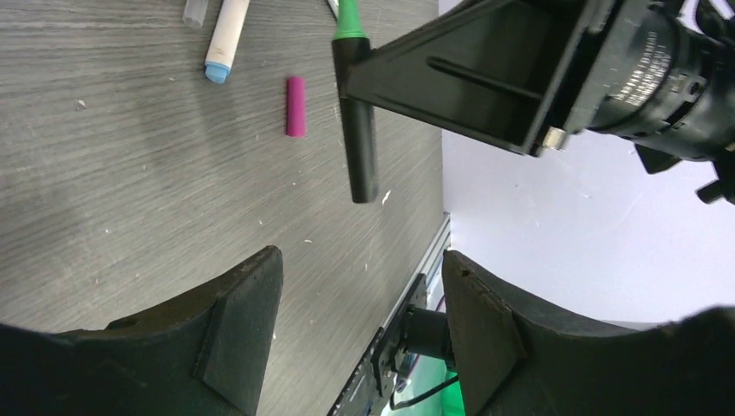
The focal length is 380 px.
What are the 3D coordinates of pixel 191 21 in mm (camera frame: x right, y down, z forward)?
(-88, -95, 186)

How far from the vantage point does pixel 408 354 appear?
1.811ft

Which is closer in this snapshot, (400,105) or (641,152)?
(400,105)

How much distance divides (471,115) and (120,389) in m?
0.148

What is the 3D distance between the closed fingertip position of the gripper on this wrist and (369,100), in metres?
0.064

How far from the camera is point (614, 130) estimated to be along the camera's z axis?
188 millimetres

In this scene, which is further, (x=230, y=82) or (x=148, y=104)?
(x=230, y=82)

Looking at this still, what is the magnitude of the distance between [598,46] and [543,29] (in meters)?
0.022

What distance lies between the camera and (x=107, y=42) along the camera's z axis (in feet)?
0.504

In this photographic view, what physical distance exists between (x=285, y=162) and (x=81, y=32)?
0.140m

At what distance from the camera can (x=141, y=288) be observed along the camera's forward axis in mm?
175

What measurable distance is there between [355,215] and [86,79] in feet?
0.854

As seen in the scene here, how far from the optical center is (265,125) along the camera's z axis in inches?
9.72

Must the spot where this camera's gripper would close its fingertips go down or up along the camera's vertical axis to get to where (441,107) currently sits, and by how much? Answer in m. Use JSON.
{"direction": "up", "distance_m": 0.061}

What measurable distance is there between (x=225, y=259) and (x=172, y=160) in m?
0.067

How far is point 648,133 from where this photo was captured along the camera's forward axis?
18.4cm

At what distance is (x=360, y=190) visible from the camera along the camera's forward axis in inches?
6.90

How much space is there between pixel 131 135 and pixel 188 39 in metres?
0.060

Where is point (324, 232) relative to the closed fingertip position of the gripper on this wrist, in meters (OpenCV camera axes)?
(-0.035, 0.002, 0.178)

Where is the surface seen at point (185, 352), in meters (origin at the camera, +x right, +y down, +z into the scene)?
(-0.034, 0.027, 0.070)

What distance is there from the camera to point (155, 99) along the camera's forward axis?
175 mm

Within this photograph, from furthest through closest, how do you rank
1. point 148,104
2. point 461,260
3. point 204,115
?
point 204,115 > point 148,104 > point 461,260

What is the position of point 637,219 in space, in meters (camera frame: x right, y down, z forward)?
(0.468, 0.016, 0.642)

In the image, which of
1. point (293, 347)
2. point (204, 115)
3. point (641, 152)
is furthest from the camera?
point (293, 347)

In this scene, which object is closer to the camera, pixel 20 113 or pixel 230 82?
pixel 20 113

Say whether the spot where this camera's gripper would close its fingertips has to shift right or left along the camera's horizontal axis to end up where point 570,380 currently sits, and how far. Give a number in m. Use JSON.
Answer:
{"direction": "right", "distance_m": 0.033}

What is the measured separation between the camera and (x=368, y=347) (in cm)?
44.2
